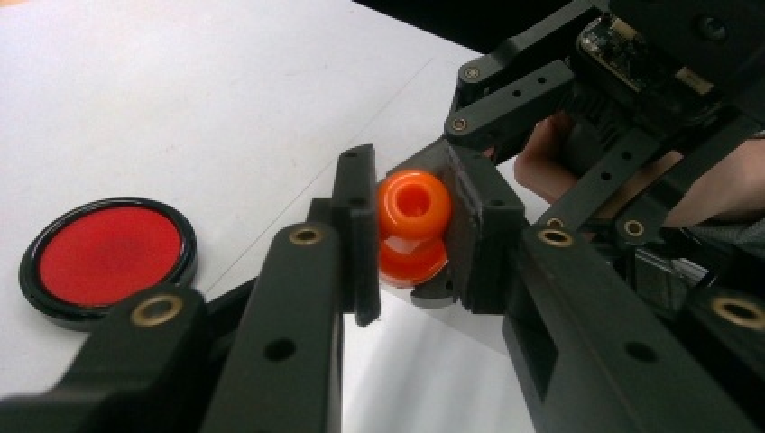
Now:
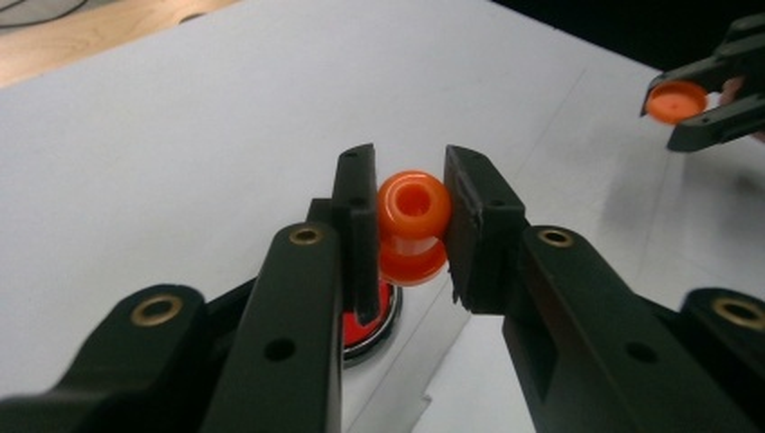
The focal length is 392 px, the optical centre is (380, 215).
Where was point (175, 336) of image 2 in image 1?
on the gripper
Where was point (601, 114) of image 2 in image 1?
[441, 95]
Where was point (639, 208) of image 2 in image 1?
hidden
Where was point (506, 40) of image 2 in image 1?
[360, 33]
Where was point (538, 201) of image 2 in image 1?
hidden
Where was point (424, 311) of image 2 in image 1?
[225, 268]
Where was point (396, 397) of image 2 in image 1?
hidden
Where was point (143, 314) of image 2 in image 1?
on the gripper
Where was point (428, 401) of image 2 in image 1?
hidden
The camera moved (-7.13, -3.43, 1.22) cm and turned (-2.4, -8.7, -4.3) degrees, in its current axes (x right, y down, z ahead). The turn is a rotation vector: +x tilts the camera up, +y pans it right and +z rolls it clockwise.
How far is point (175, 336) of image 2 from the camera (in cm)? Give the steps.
In image 1: it moves with the camera, so can't triangulate
Estimated depth ≈ 5.3 cm
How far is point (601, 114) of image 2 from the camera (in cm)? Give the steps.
In image 1: (441, 95)
Lens distortion: small
With the camera's turn undone = (441, 95) rotated by (2.4, 8.7, 4.3) degrees = (515, 79)
Parallax in x = 515 - 601 = -86 px
Pixels from centre = 515 - 380 = 135 px
Depth = (focal length * move right - pixels from centre * move ahead) / parallax = (392 * (-7.13) - 135 * 1.22) / (-86) = (-2794.96 - 164.7) / (-86) = -2959.66 / (-86) = 34.4 cm
